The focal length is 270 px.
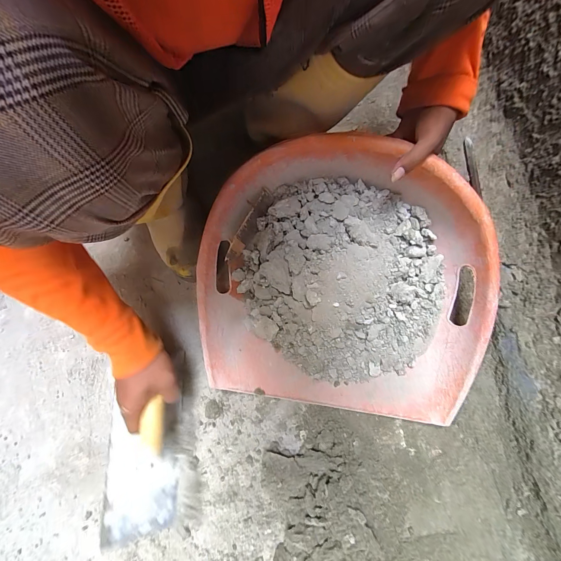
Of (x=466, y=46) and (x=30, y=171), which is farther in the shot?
(x=466, y=46)

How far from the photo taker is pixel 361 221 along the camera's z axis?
1.462 ft

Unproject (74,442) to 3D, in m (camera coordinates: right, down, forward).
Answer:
(-0.340, 0.267, 0.447)

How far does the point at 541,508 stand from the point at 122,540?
1.858ft

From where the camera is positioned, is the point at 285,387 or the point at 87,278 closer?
the point at 87,278

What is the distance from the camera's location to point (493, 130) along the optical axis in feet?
1.689

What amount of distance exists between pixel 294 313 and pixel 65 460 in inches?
17.34

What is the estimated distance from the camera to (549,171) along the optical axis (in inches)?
16.32

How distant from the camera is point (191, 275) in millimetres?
475

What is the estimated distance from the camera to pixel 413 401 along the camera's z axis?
0.414 metres

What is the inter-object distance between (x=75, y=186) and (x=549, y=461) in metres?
0.597

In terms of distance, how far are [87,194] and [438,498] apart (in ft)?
1.831

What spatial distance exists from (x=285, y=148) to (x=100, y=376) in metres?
0.495

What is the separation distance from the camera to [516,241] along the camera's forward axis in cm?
45.5

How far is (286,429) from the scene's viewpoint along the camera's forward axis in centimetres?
43.2

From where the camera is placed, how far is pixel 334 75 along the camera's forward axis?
0.331 metres

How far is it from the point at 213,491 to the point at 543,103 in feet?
2.587

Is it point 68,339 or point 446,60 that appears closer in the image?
point 446,60

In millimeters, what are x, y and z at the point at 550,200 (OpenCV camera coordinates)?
(412, -122, 414)

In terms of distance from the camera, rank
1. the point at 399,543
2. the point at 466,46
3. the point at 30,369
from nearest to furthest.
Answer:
the point at 466,46
the point at 399,543
the point at 30,369

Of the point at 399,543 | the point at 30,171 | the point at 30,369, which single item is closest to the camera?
the point at 30,171

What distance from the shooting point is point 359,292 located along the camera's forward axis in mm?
423

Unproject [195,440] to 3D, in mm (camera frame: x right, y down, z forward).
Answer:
(-136, 256, 434)
